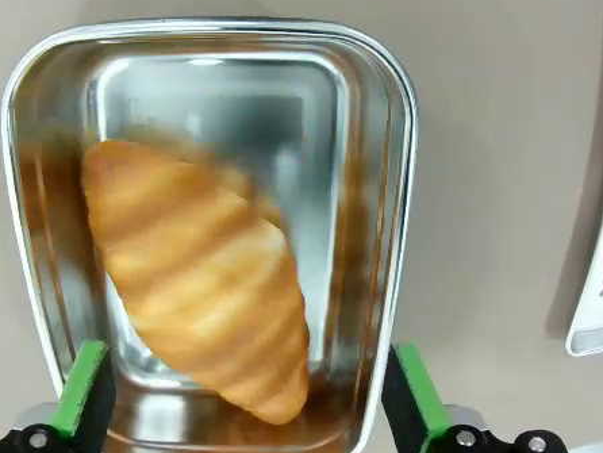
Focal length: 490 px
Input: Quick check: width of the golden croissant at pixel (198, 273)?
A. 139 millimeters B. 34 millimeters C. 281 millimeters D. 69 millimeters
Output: D.
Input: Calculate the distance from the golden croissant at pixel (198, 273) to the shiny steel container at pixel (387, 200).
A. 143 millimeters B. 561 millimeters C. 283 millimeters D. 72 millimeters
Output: D.
